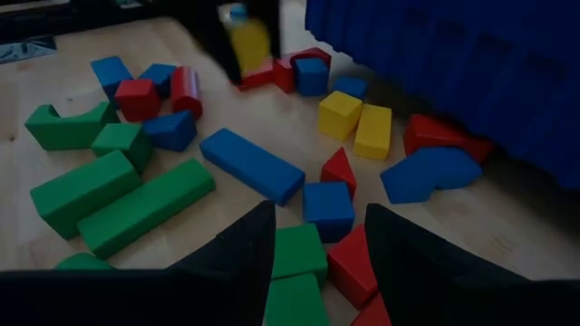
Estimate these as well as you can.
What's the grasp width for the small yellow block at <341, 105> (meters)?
About 0.037 m.
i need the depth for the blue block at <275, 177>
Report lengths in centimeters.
That's 22.4 cm.
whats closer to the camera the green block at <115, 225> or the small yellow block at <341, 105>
The green block is closer to the camera.
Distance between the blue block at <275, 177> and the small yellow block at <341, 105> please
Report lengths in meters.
That's roughly 0.095 m.
